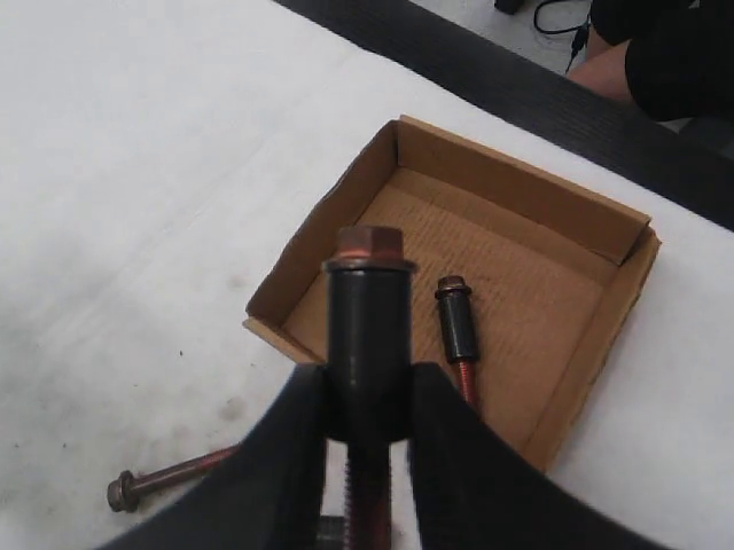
<question>What's the extra depth of the spot at 141,262 beyond the spot at 705,520? No need to be exact.</question>
<answer>0.10 m</answer>
<question>depth from camera for the spot at 392,134
No need to be exact.</question>
<answer>0.34 m</answer>
<question>How far into the scene is the spot at 596,462, counting from the camera? No need to be exact.</question>
<answer>0.28 m</answer>
